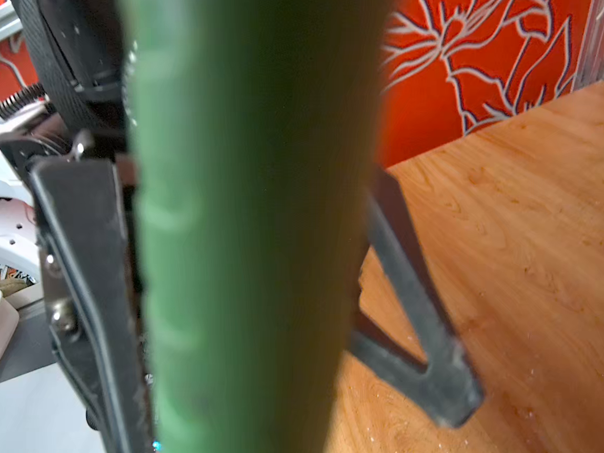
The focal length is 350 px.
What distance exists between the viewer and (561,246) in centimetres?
49.7

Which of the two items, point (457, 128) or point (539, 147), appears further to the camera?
point (457, 128)

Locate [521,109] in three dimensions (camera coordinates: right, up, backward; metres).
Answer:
(0.395, 0.199, -0.774)

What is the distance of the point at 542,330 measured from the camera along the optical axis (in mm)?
424

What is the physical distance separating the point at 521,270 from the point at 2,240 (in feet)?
1.885

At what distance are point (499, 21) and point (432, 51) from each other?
0.349 ft

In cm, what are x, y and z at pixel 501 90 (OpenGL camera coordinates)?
(34.5, 22.5, -74.0)

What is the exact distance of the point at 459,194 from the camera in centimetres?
60.5

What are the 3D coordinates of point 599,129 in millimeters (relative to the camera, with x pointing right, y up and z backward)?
(429, 130, -640)

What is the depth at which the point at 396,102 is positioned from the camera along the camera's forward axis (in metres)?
0.694

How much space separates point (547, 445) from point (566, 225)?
27.1 centimetres

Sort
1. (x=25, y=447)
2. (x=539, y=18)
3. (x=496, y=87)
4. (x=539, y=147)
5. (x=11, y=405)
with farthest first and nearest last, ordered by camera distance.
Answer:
(x=496, y=87), (x=539, y=18), (x=539, y=147), (x=11, y=405), (x=25, y=447)

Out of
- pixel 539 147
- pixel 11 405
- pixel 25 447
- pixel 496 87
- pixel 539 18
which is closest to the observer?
pixel 25 447

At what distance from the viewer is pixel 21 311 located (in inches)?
25.37

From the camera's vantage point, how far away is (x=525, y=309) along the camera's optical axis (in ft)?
1.459

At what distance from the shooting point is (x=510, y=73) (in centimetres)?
72.7

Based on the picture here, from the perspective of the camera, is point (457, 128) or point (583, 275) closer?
point (583, 275)

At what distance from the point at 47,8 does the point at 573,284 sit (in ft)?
1.734

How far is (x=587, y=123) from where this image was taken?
0.658m

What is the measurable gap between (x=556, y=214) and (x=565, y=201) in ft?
0.081

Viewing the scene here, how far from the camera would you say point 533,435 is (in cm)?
35.3

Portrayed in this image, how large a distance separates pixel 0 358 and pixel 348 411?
626 millimetres

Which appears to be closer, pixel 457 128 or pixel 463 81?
pixel 463 81
